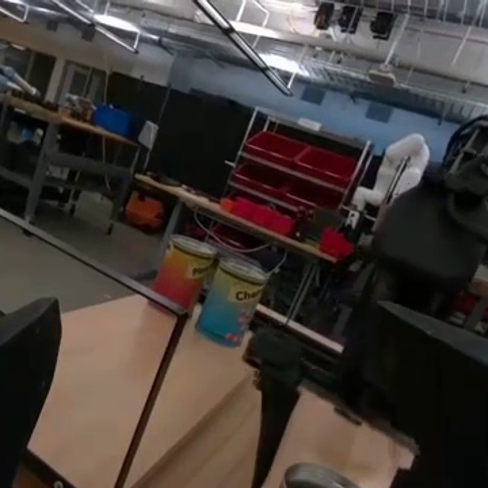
gripper aperture needed for the can @ (240, 278), in mm? Answer in JSON.
Answer:
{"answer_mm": 64}
Measure longest side of the can @ (240, 278). [mm] Answer in JSON.
Answer:
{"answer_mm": 109}
what is distance of the can @ (240, 278) to the camera
[mm] Answer in JSON.
Answer:
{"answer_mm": 561}
